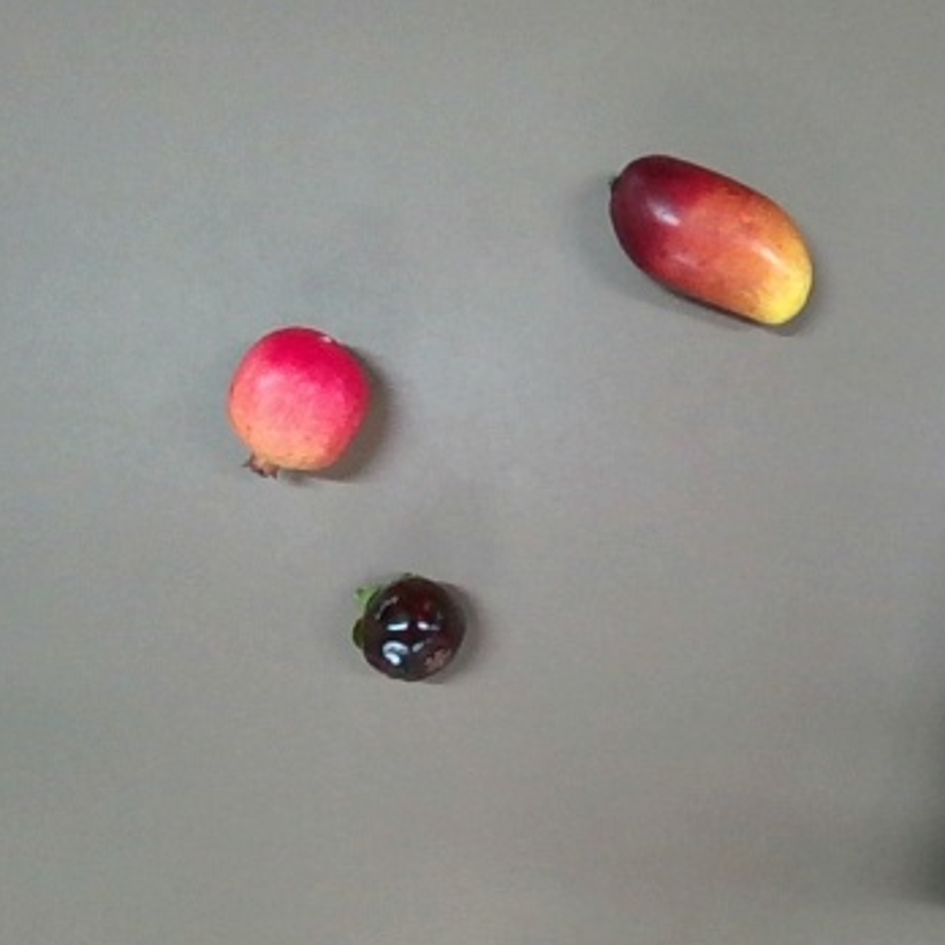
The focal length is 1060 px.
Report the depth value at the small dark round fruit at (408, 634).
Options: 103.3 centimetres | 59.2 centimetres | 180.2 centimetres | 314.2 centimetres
59.2 centimetres
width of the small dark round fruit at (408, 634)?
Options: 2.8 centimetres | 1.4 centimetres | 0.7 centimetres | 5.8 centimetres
5.8 centimetres
